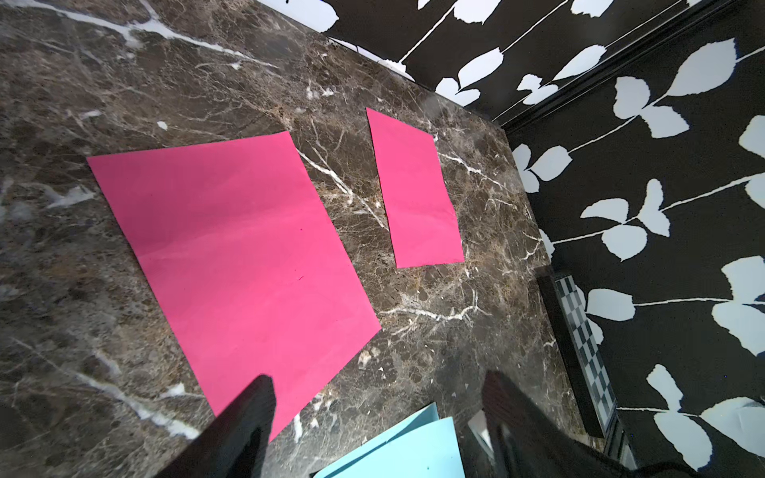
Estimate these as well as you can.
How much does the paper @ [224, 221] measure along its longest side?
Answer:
0.208 m
